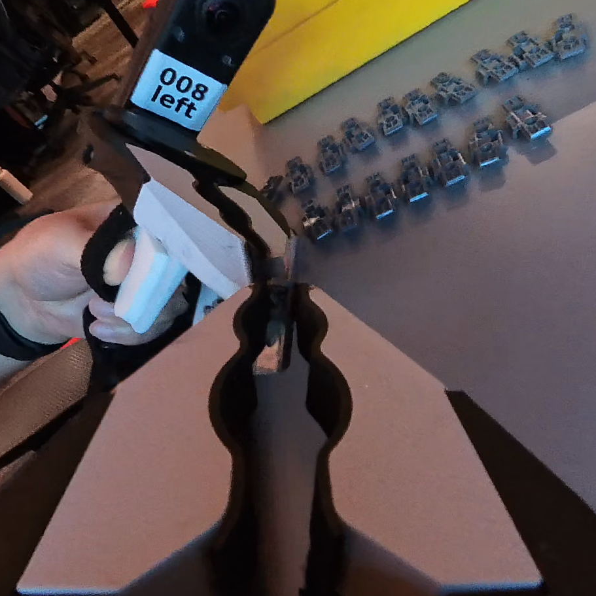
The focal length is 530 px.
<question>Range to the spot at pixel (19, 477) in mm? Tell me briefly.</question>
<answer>Depth: 76 mm.</answer>
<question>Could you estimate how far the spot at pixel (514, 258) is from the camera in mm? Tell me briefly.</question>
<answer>Looks like 226 mm.</answer>
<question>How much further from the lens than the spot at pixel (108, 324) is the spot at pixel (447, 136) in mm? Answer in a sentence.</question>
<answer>The spot at pixel (447, 136) is 49 mm farther back.</answer>
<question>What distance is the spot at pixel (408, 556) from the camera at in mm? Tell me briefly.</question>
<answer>65 mm or so.</answer>
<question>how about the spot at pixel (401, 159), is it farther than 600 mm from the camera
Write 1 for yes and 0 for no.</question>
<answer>0</answer>
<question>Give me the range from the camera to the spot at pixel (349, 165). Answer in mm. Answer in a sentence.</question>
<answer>The depth is 332 mm.</answer>
